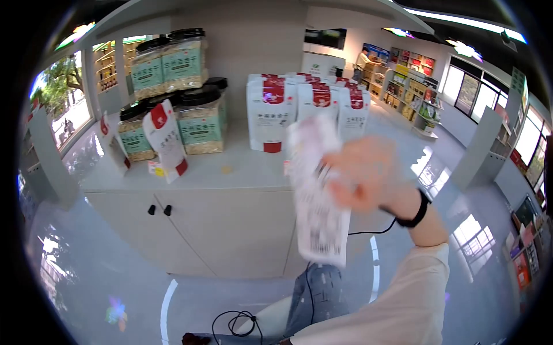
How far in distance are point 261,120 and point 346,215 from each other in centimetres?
34.8

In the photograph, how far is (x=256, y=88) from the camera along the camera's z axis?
0.41 m

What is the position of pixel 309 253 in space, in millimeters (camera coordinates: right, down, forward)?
(30, 115, 245)

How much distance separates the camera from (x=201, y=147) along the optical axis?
1.502ft

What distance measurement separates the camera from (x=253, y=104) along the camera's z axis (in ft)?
1.40

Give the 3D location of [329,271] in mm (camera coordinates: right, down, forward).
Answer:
(170, 400, 655)

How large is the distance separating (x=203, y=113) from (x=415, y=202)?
0.49m

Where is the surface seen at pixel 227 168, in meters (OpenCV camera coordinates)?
(-0.162, -0.021, 0.443)

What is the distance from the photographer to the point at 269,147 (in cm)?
50.1

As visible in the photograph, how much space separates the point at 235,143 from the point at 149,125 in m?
0.29

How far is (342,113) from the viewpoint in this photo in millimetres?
485

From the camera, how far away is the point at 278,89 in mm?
422

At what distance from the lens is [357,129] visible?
1.746 feet

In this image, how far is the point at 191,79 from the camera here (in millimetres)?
377

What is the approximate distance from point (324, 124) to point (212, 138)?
31.9 centimetres

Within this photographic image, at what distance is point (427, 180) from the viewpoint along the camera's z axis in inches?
191.20
